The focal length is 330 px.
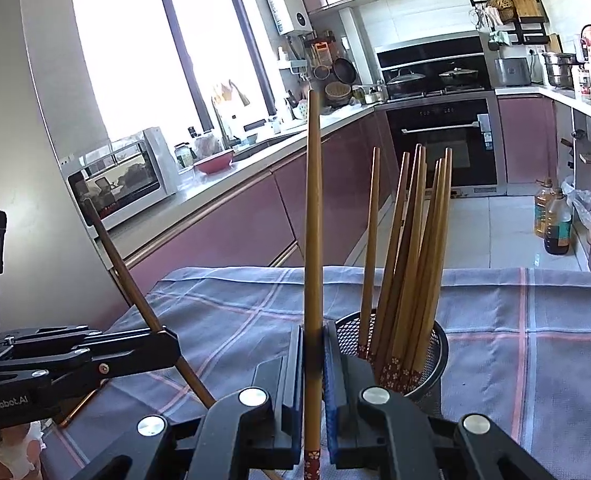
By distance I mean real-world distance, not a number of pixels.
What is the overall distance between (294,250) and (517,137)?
171.5 cm

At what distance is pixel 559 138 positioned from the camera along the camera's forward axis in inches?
54.42

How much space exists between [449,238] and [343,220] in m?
0.651

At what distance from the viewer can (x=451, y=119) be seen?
1939 millimetres

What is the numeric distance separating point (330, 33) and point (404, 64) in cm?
74.7

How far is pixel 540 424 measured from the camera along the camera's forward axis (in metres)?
0.161

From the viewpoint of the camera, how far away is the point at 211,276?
0.542 metres

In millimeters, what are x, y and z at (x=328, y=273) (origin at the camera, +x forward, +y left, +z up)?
(437, -44, -46)

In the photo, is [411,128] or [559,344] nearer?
[559,344]

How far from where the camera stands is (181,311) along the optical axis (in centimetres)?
47.2

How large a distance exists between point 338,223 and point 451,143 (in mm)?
1097

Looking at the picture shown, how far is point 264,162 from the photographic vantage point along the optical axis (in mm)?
1180

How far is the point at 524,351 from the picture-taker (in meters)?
0.222

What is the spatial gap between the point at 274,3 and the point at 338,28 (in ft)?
2.186

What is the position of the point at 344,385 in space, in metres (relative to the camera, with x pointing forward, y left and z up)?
(0.083, -0.013, -0.040)

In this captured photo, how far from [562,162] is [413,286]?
6.465 ft

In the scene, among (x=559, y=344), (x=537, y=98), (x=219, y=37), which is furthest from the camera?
(x=219, y=37)

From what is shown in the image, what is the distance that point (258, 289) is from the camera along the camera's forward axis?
474 mm

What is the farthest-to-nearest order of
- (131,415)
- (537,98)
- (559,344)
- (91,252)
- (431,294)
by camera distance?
1. (537,98)
2. (91,252)
3. (131,415)
4. (559,344)
5. (431,294)

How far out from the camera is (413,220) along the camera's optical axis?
0.203 meters

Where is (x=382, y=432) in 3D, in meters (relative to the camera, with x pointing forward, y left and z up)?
(0.066, -0.021, -0.046)

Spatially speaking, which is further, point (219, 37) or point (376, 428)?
point (219, 37)

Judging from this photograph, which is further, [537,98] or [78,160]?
[537,98]
